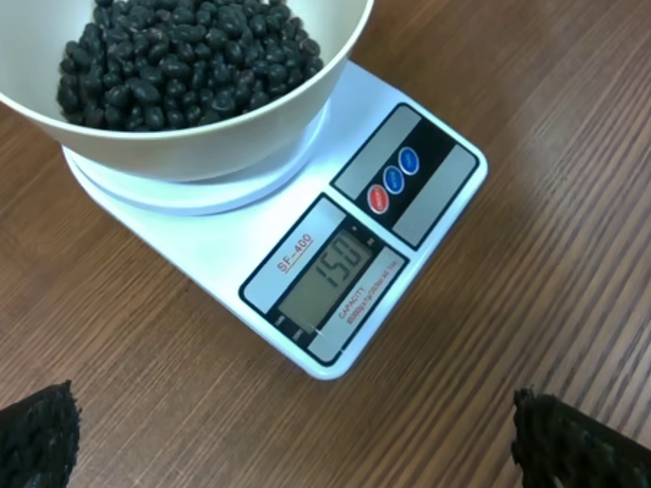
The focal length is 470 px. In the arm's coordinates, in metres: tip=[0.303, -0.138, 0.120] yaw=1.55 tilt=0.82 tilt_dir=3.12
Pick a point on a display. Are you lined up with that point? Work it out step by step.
Display: pixel (322, 285)
Where the gripper would land if lowered straight down: (304, 422)
Error right in the picture ≈ 0.008 m
Error up in the picture ≈ 0.061 m
Picture right, in the arm's axes = (cos(yaw), sin(yaw)) = (cos(1.55), sin(1.55)) = (0.021, 1.000)
Picture up, in the arm's axes = (-sin(yaw), cos(yaw)) = (-1.000, 0.021)
Move = error right · picture right + error up · picture up = 0.008 · (0.021, 1.000) + 0.061 · (-1.000, 0.021) = (-0.061, 0.009) m
Goal = tip + move = (0.303, -0.138) + (-0.061, 0.009) = (0.242, -0.129) m
Distance to move = √((-0.061)² + 0.009²) = 0.062 m
Lined up (within 0.02 m)? 0.062 ≥ 0.02, so no
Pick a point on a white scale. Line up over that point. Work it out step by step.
White scale: pixel (306, 234)
Where the gripper would land if lowered straight down: (304, 422)
Error right in the picture ≈ 0.000 m
Error up in the picture ≈ 0.086 m
Picture right, in the arm's axes = (cos(yaw), sin(yaw)) = (cos(1.55), sin(1.55)) = (0.021, 1.000)
Picture up, in the arm's axes = (-sin(yaw), cos(yaw)) = (-1.000, 0.021)
Move = error right · picture right + error up · picture up = 0.000 · (0.021, 1.000) + 0.086 · (-1.000, 0.021) = (-0.086, 0.002) m
Goal = tip + move = (0.303, -0.138) + (-0.086, 0.002) = (0.217, -0.136) m
Distance to move = √((-0.086)² + 0.002²) = 0.086 m
Lined up to begin with (within 0.02 m)? 0.086 ≥ 0.02, so no
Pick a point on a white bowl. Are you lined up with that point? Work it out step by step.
White bowl: pixel (10, 25)
Where the gripper would land if lowered straight down: (304, 422)
Error right in the picture ≈ -0.131 m
Error up in the picture ≈ 0.162 m
Picture right, in the arm's axes = (cos(yaw), sin(yaw)) = (cos(1.55), sin(1.55)) = (0.021, 1.000)
Picture up, in the arm's axes = (-sin(yaw), cos(yaw)) = (-1.000, 0.021)
Move = error right · picture right + error up · picture up = -0.131 · (0.021, 1.000) + 0.162 · (-1.000, 0.021) = (-0.165, -0.128) m
Goal = tip + move = (0.303, -0.138) + (-0.165, -0.128) = (0.138, -0.266) m
Distance to move = √((-0.165)² + (-0.128)²) = 0.209 m
Lined up (within 0.02 m)? 0.209 ≥ 0.02, so no
